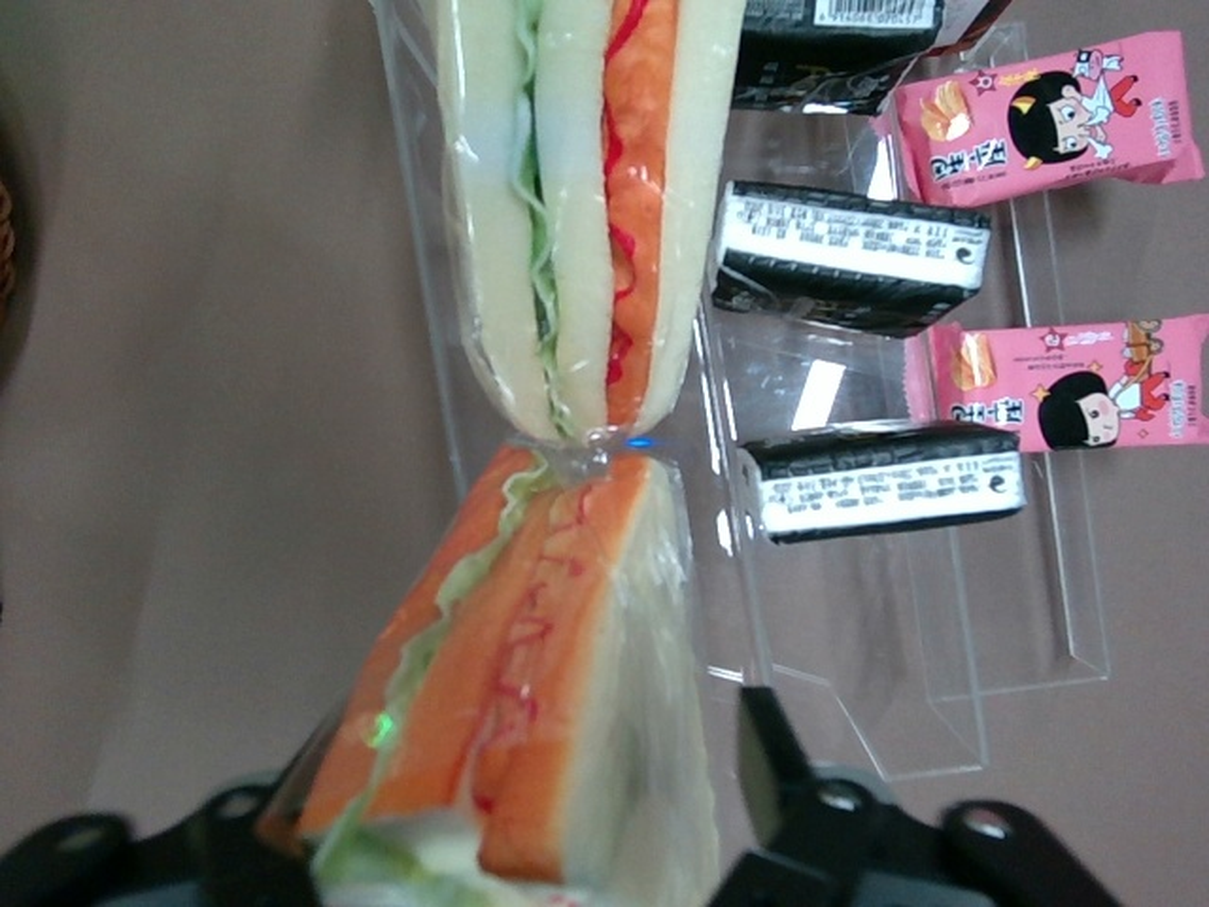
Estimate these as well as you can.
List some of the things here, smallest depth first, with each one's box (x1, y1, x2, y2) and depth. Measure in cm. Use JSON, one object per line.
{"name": "black snack package", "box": [714, 181, 990, 336], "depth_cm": 20.2}
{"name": "black snack package", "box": [733, 0, 945, 115], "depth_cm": 20.4}
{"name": "black snack package", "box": [741, 421, 1026, 542], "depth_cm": 20.5}
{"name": "pink snack package", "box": [894, 32, 1203, 208], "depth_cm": 26.9}
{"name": "pink snack package", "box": [909, 314, 1209, 452], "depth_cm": 27.3}
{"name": "clear plastic tray", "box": [374, 0, 1107, 852], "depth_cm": 34.9}

